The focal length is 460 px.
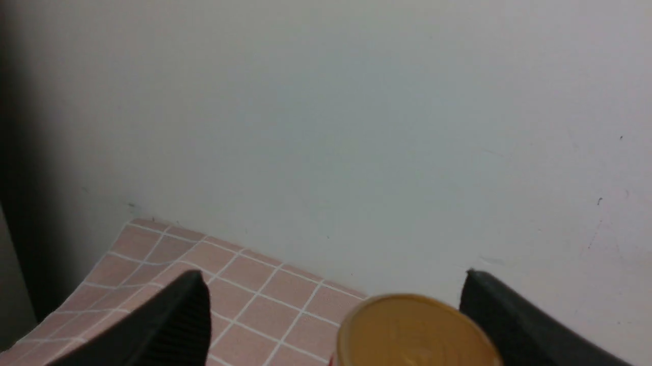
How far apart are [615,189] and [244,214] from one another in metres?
0.31

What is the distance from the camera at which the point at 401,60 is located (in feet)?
1.04

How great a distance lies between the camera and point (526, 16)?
0.27m

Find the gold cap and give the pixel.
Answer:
[412, 330]

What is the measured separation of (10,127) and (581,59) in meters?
0.58

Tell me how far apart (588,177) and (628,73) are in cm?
7.3

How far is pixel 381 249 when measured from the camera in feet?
1.33

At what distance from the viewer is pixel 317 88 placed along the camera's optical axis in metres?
0.35

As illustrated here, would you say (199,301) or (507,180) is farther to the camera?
(507,180)

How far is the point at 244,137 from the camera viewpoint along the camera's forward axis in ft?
1.34

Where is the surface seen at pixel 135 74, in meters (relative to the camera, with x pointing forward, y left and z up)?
(0.425, 0.177, 0.105)

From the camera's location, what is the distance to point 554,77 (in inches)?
11.39

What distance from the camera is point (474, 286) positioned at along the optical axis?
4.31 inches

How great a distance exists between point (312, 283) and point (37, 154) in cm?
36.0

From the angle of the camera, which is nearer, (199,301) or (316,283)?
(199,301)

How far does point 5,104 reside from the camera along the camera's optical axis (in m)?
0.52

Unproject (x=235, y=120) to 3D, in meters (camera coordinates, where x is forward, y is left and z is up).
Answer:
(0.403, 0.081, 0.060)
